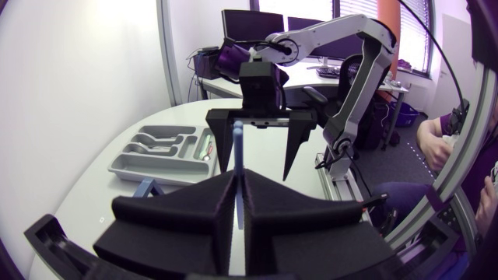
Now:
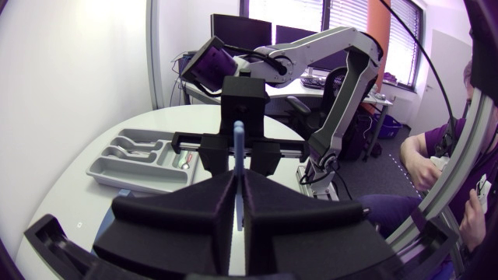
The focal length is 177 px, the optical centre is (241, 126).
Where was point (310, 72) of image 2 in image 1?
[325, 62]
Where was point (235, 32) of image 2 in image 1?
[247, 26]
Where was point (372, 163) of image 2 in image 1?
[391, 152]
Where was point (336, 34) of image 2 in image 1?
[344, 20]
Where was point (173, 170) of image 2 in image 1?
[195, 162]
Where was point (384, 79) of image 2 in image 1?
[399, 66]
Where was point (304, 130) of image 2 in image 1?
[322, 118]
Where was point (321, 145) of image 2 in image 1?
[336, 128]
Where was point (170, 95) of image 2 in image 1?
[188, 92]
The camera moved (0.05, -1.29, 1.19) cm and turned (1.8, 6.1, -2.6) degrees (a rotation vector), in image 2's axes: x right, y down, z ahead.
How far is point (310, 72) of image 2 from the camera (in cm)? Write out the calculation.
Same point in image 1: (325, 62)
Lens distortion: too large to triangulate
Depth by eye: about 173.2 cm
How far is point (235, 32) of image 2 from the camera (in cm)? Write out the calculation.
Same point in image 1: (247, 26)
Lens distortion: too large to triangulate
Depth by eye: about 119.1 cm
